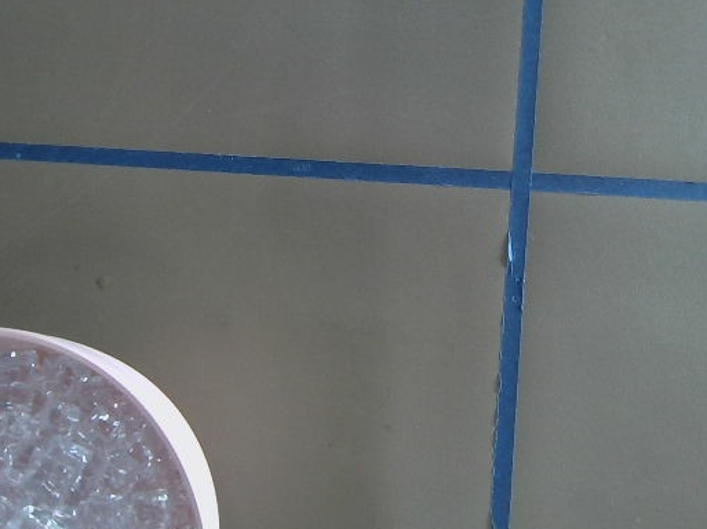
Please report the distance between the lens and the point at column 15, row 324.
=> Around 37.3 centimeters.
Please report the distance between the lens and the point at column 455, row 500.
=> Around 35.1 centimeters.
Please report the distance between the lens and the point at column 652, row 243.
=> Around 34.4 centimeters.
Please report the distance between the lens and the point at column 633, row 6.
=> Around 34.6 centimeters.
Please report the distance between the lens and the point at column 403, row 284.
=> Around 35.5 centimeters.
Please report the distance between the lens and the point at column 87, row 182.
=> Around 37.1 centimeters.
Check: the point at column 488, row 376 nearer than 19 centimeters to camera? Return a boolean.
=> false
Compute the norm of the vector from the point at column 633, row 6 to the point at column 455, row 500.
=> Approximately 28.9 centimeters.
